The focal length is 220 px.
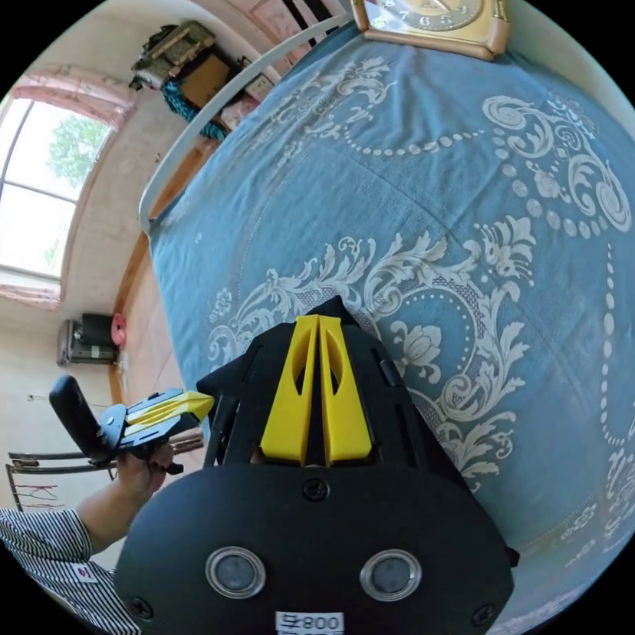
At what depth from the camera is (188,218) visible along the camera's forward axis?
447 millimetres

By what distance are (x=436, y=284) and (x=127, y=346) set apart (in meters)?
3.560

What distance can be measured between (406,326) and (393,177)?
178 mm

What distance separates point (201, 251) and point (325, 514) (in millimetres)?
458

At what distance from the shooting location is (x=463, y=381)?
6.50 inches

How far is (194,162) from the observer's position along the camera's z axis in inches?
73.57

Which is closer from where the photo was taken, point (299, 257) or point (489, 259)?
point (489, 259)

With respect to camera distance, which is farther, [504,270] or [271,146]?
[271,146]

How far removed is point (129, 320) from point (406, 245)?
353.9 cm

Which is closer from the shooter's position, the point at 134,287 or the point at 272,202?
the point at 272,202

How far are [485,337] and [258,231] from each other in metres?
0.326

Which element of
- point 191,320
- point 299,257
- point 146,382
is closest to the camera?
point 299,257

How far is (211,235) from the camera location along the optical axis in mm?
379

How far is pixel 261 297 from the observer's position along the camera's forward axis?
291 millimetres

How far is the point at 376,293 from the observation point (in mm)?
217

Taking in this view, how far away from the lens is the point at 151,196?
45.0 centimetres

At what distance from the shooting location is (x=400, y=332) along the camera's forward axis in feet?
0.658

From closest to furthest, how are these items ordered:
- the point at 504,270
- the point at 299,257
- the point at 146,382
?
the point at 504,270 < the point at 299,257 < the point at 146,382

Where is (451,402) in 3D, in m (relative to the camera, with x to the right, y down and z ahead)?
(0.124, 0.077, 0.167)

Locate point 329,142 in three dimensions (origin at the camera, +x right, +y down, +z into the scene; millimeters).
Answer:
(19, -273, 273)

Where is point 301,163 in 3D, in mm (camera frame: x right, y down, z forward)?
(-26, -244, 294)

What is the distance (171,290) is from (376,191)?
0.462 metres

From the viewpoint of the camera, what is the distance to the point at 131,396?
2139 millimetres
